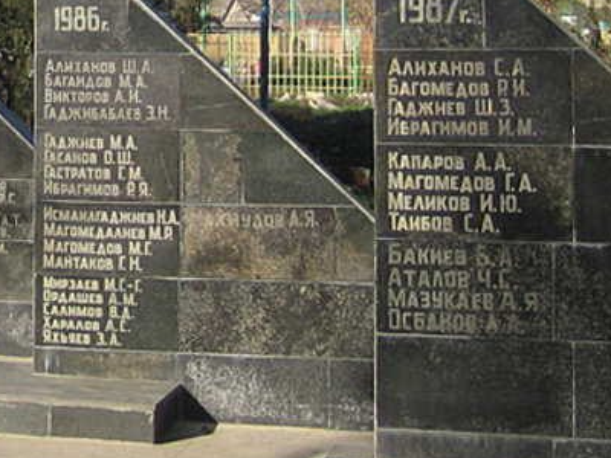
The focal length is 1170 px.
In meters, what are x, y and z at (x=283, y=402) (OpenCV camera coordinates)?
(-0.15, 1.15, 7.79)

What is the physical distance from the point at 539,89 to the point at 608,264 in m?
1.07

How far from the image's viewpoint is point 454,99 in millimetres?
6855

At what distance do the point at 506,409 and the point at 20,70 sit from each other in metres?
12.8

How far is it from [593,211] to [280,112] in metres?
15.1

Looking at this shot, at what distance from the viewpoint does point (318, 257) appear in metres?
7.80

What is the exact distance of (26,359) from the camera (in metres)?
9.53

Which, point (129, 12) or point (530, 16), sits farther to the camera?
point (129, 12)

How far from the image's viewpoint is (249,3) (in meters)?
46.9

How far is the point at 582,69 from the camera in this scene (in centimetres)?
674

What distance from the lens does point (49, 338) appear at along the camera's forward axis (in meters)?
8.10

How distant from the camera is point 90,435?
736 centimetres

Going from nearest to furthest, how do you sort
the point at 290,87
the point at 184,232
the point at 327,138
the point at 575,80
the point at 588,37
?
the point at 575,80 < the point at 184,232 < the point at 588,37 < the point at 327,138 < the point at 290,87

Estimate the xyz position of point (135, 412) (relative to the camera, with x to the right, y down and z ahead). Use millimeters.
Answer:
(-1069, 1156, 7323)

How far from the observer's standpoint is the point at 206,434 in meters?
7.61

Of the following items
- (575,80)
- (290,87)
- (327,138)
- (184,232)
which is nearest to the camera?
(575,80)

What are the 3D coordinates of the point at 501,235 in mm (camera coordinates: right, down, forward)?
(1133, 40, 6808)

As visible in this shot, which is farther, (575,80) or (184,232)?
(184,232)

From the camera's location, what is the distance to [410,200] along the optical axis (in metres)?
6.88

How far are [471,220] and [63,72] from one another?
3126 mm

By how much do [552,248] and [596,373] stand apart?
75 cm

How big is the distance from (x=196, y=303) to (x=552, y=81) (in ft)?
9.14

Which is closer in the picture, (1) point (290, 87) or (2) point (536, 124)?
(2) point (536, 124)
